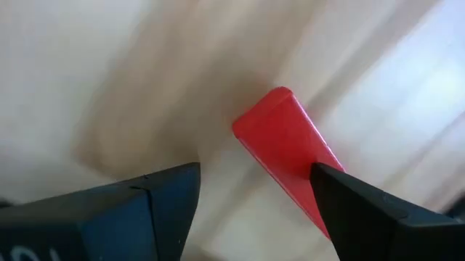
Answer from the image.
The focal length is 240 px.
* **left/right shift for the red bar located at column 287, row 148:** Right: 1.2 centimetres.
